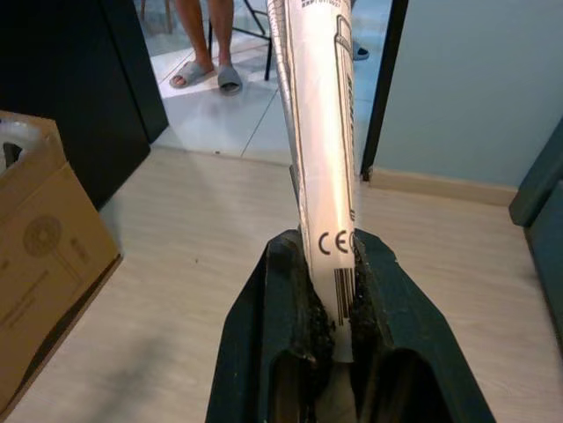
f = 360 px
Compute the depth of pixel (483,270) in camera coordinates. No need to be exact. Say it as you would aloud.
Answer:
Thirty-five inches
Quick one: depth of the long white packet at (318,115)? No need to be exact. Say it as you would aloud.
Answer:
Three inches
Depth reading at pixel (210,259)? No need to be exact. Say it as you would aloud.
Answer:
Thirty-eight inches
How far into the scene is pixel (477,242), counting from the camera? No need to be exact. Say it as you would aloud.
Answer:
Thirty-eight inches
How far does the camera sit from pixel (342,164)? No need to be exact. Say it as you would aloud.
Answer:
Three inches
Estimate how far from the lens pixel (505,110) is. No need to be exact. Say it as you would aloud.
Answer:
Thirty-four inches
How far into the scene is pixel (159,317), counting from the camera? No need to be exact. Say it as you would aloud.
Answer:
Thirty-four inches
